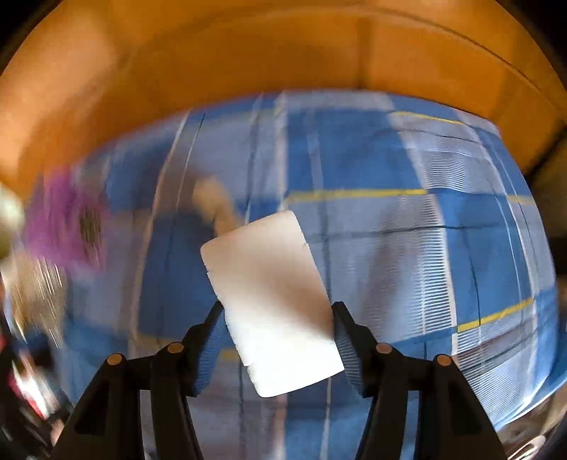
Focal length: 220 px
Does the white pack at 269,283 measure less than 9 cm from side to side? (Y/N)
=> Y
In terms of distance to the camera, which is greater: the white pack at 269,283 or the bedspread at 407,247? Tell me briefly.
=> The bedspread is more distant.
